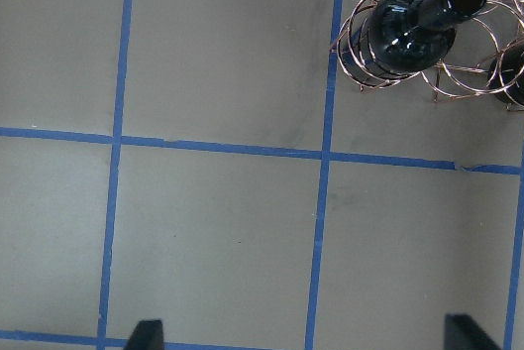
How much farther forward along the gripper's pointing direction is the bottle at (406, 34) than the fingertips?
a) 14.1 cm
b) 20.7 cm
c) 9.5 cm
Answer: b)
The gripper should point straight at the bottle at (406, 34). How far must it move in each in-plane direction?
a) 9.6 cm left and 13.5 cm down
b) 9.6 cm right and 13.5 cm down
c) 9.6 cm left and 13.5 cm up
d) 9.6 cm right and 13.5 cm up
Answer: d)
